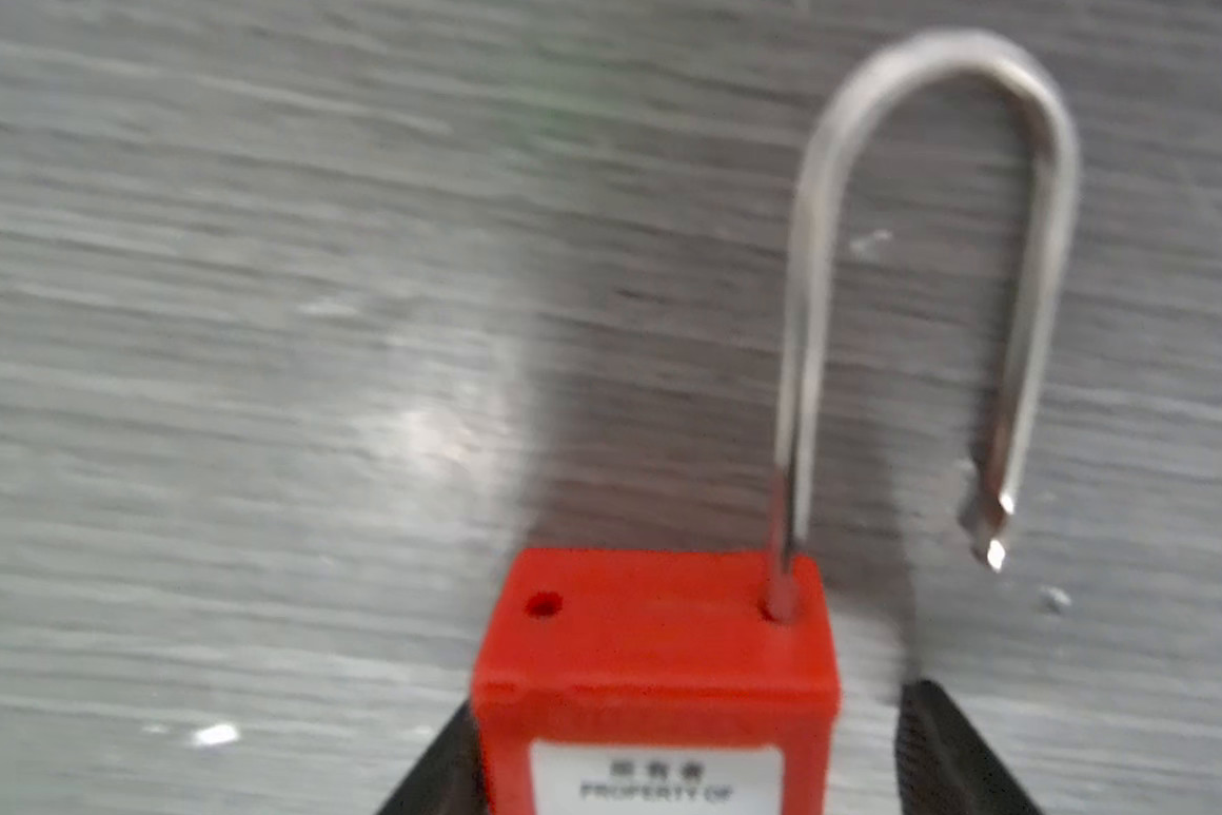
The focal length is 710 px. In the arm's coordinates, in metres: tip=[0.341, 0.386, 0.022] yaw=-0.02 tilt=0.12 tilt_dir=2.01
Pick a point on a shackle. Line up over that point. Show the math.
Shackle: at (937, 55)
Spot straight below the gripper: (704, 715)
Error right in the image ≈ 0.022 m
Error up in the image ≈ 0.078 m
Image right, in the arm's axes = (cos(yaw), sin(yaw)) = (cos(-0.02), sin(-0.02)) = (1.000, -0.020)
Image up, in the arm's axes = (-sin(yaw), cos(yaw)) = (0.020, 1.000)
Move = error right × image right + error up × image up = 0.022 × (1.000, -0.020) + 0.078 × (0.020, 1.000) = (0.024, 0.078) m
New position = tip + move = (0.341, 0.386) + (0.024, 0.078) = (0.365, 0.464) m
Length of the move = √(0.024² + 0.078²) = 0.082 m
Lined up before moving (within 0.02 m)? 0.082 ≥ 0.02, so no
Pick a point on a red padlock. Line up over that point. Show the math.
Red padlock: at (655, 696)
Spot straight below the gripper: (704, 715)
Error right in the image ≈ -0.003 m
Error up in the image ≈ 0.021 m
Image right, in the arm's axes = (cos(yaw), sin(yaw)) = (cos(-0.02), sin(-0.02)) = (1.000, -0.020)
Image up, in the arm's axes = (-sin(yaw), cos(yaw)) = (0.020, 1.000)
Move = error right × image right + error up × image up = -0.003 × (1.000, -0.020) + 0.021 × (0.020, 1.000) = (-0.003, 0.021) m
New position = tip + move = (0.341, 0.386) + (-0.003, 0.021) = (0.338, 0.407) m
Length of the move = √((-0.003)² + 0.021²) = 0.021 m
Lined up before moving (within 0.02 m)? 0.021 ≥ 0.02, so no
